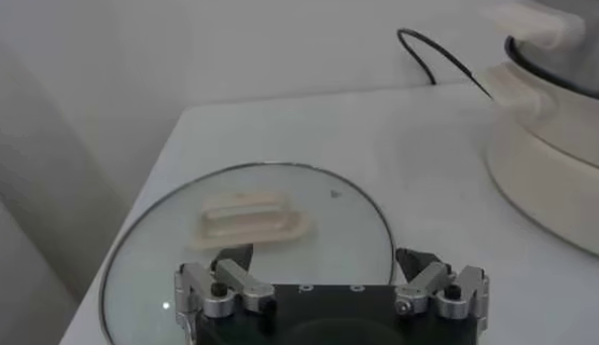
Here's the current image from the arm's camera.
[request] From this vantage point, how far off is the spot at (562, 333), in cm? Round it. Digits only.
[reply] 27
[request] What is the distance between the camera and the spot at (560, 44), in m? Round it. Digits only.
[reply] 0.26
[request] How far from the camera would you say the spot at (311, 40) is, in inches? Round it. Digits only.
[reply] 23
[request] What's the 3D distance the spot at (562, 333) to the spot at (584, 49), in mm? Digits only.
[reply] 219
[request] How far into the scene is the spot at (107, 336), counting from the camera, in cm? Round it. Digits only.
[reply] 28
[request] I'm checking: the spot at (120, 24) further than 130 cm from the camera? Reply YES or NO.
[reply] NO.
